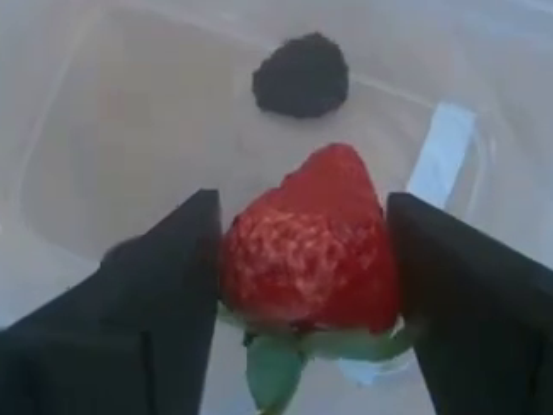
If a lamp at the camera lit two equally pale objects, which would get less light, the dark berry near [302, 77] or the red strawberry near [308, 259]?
The dark berry
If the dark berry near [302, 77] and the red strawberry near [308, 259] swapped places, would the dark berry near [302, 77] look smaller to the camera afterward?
No
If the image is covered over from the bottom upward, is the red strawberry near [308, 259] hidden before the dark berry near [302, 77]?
Yes
